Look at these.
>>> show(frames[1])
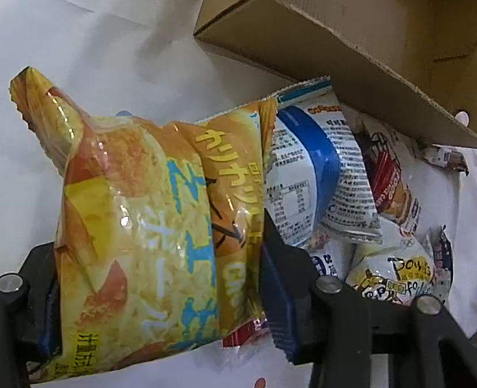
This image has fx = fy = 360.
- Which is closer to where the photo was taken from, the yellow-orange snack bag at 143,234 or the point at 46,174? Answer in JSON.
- {"estimate": "yellow-orange snack bag at 143,234"}
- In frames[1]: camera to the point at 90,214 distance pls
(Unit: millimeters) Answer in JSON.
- {"estimate_mm": 75}
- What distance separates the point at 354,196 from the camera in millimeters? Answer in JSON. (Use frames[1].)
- {"estimate_mm": 195}
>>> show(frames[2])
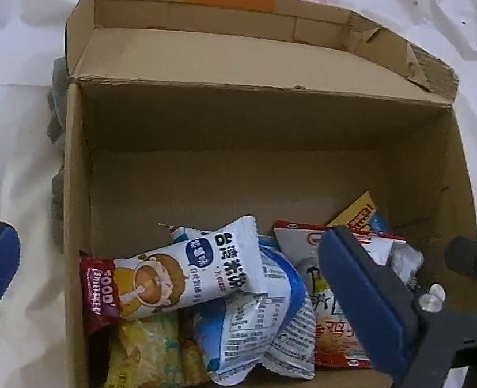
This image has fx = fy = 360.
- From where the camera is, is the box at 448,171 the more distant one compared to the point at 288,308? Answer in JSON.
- {"estimate": true}
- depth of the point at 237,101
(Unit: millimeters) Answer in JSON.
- {"estimate_mm": 197}
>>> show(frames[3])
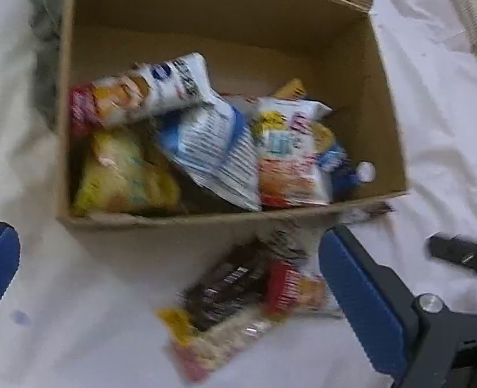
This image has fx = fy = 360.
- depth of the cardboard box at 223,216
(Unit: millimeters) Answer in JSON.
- {"estimate_mm": 206}
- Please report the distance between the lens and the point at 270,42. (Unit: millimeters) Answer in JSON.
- {"estimate_mm": 352}
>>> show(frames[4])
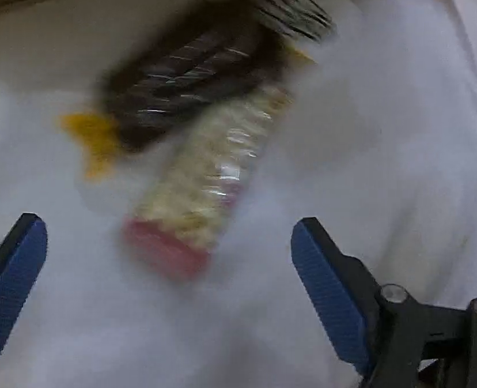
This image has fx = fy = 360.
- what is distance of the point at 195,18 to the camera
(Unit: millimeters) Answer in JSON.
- {"estimate_mm": 145}
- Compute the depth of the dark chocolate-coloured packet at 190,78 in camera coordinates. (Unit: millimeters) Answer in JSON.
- {"estimate_mm": 141}
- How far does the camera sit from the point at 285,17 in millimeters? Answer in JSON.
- {"estimate_mm": 160}
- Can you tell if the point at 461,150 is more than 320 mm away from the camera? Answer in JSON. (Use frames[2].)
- {"estimate": false}
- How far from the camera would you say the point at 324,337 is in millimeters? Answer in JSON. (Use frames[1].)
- {"estimate_mm": 76}
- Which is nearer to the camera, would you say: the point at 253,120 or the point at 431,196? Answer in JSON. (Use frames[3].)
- {"estimate": "point at 253,120"}
